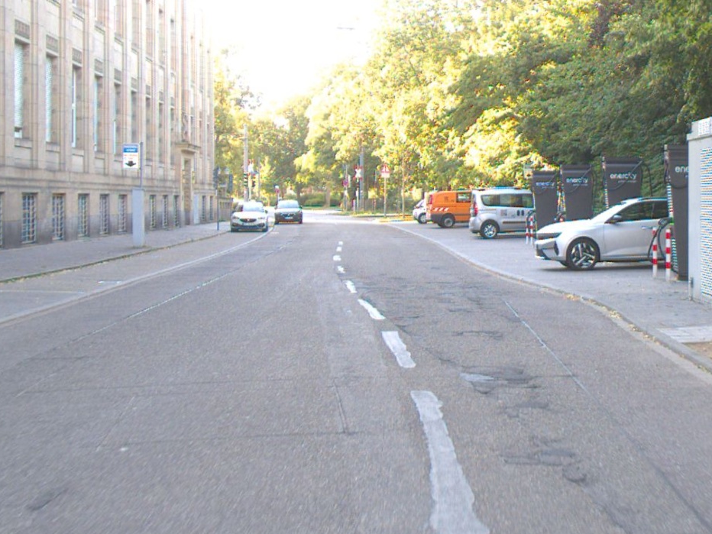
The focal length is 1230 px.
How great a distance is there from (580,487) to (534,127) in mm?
43373

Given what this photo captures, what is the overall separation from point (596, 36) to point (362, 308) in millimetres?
23789

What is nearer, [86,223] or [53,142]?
[53,142]

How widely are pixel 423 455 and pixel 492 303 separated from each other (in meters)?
10.8

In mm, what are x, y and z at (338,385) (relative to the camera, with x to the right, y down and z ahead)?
(-134, 908, 10113)

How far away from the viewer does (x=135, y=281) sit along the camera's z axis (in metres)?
24.5

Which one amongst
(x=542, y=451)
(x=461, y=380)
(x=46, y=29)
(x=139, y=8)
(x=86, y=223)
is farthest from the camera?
(x=139, y=8)

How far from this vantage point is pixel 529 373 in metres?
10.6

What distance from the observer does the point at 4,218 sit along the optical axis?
34310 mm

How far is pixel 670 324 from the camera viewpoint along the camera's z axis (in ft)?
46.8

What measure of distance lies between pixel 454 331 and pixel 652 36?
1665cm

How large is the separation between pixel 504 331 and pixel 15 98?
81.4 feet

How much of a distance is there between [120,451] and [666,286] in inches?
541

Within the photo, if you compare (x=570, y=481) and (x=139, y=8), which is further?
(x=139, y=8)

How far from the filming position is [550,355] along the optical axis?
11901 mm

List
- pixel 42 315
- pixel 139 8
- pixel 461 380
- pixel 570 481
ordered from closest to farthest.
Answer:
1. pixel 570 481
2. pixel 461 380
3. pixel 42 315
4. pixel 139 8

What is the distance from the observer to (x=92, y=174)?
44.6 meters

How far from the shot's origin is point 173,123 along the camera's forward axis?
6357 centimetres

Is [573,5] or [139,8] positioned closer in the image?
[573,5]

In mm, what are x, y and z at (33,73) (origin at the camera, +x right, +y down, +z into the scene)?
(-9471, -5473, 37498)

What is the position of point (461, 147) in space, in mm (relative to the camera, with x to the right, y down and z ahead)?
(6228, -6687, 72315)

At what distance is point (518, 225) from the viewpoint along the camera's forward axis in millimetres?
47778

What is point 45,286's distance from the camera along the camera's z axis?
22.8m
